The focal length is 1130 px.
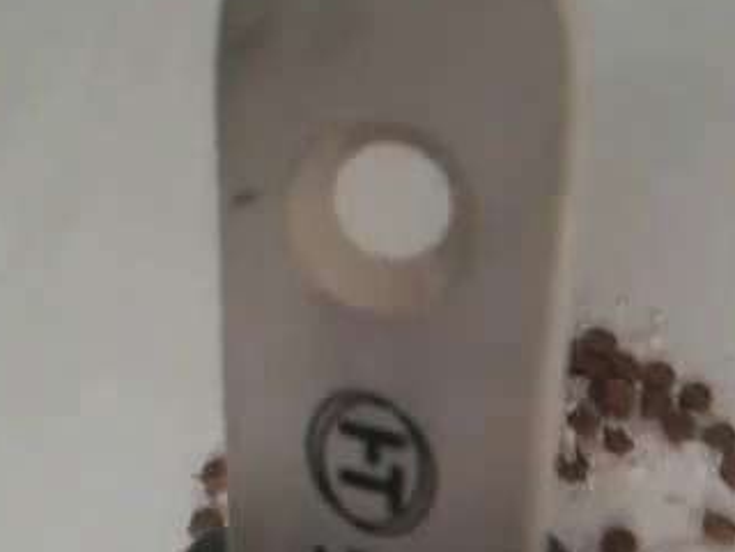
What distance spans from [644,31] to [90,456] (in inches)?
8.62

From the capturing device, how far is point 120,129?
34.0 cm

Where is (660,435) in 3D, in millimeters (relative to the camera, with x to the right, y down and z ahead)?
(71, 38, 272)

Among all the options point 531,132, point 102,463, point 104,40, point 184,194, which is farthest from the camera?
point 104,40

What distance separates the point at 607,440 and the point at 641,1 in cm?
16.9

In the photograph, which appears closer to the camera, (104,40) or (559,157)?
(559,157)

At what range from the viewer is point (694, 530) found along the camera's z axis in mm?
257

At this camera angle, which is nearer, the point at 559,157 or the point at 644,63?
the point at 559,157

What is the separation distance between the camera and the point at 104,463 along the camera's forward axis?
0.27 meters

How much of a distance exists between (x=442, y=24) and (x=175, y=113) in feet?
0.93

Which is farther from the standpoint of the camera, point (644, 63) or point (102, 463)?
point (644, 63)

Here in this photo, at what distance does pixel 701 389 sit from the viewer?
280 mm

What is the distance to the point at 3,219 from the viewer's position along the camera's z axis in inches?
12.49

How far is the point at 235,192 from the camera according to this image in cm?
7.8

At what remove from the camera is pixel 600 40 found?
1.190 ft

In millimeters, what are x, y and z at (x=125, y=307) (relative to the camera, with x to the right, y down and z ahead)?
(-64, 8, 298)

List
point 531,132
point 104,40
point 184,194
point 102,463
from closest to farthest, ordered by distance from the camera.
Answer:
point 531,132, point 102,463, point 184,194, point 104,40

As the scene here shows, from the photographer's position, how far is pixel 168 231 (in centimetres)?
31.4

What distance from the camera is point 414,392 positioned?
0.261ft

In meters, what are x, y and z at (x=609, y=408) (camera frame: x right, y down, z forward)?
(0.059, 0.032, 0.277)

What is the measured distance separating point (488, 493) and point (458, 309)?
0.56 inches

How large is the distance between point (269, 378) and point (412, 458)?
1.2 cm

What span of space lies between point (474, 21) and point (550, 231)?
0.57 inches
